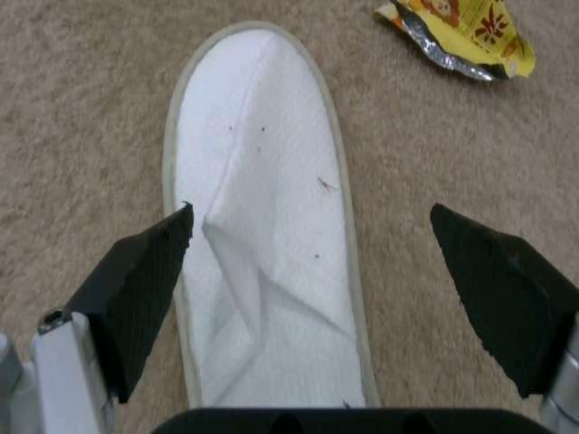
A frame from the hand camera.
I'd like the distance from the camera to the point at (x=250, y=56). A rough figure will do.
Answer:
18 centimetres
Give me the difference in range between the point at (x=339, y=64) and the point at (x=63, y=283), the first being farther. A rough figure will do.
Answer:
5 centimetres
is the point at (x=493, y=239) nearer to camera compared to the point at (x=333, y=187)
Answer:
Yes
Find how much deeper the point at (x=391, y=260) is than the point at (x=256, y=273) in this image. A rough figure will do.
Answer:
4 centimetres
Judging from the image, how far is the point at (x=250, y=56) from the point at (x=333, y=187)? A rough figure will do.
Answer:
8 centimetres
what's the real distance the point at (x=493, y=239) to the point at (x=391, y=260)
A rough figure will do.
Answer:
9 centimetres
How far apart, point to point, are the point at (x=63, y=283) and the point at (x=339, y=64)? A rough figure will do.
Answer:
21 centimetres
